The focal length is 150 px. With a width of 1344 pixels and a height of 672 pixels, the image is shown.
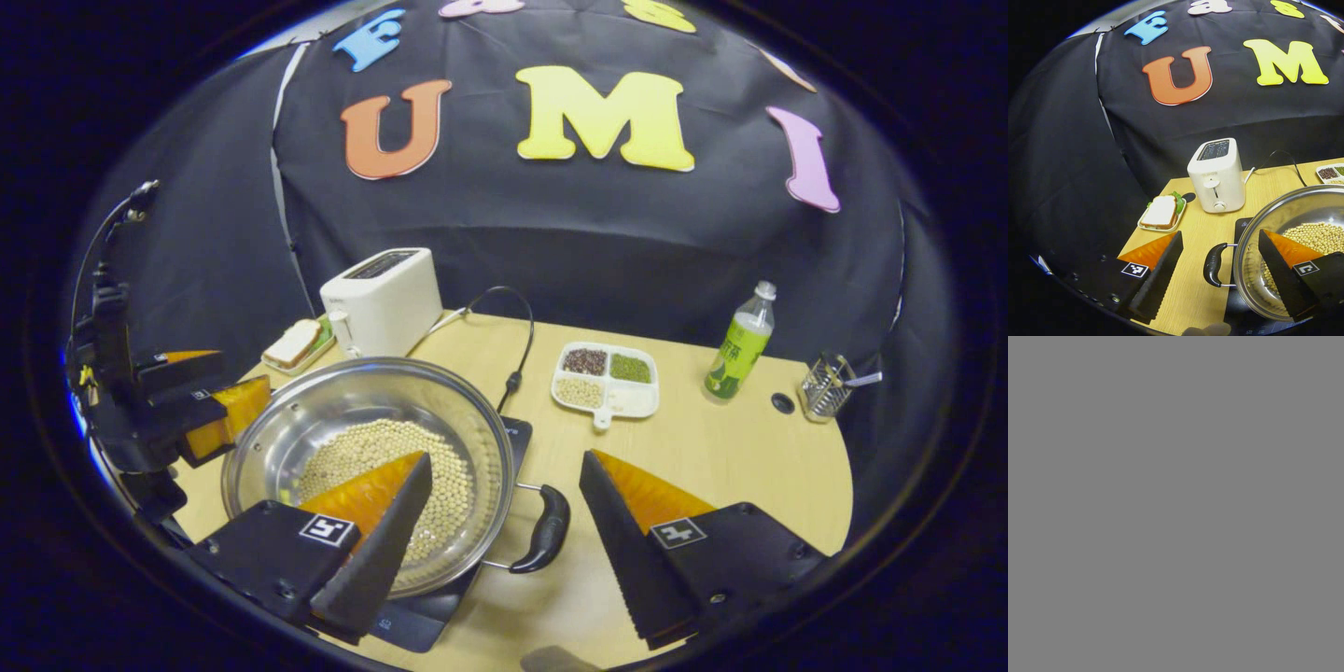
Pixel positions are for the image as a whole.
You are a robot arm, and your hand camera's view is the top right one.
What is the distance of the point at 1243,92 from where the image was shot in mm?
440

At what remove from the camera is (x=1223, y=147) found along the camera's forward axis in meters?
0.378

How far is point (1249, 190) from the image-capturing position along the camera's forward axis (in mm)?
392

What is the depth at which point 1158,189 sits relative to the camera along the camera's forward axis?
2.509 feet

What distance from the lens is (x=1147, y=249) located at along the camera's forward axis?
10.8 cm

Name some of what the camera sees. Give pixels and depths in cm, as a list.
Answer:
- sandwich plate (1161, 213): 37.0 cm
- white toaster (1217, 175): 29.8 cm

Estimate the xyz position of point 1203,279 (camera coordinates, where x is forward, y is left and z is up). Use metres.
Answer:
(0.196, -0.026, -0.226)

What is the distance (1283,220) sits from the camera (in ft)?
0.591

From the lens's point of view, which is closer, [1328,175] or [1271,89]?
[1328,175]

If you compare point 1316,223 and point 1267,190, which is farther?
point 1267,190

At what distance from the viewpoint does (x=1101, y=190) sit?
62.0 centimetres

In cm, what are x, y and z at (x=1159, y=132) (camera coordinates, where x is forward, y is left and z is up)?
(62.1, 7.7, 17.2)

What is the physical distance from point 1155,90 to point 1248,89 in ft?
1.217

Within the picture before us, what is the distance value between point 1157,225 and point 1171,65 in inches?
25.32

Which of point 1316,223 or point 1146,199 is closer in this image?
point 1316,223

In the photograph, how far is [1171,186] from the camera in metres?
0.566

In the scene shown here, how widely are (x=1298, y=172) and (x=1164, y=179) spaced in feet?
1.882

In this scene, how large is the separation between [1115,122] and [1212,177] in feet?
1.975
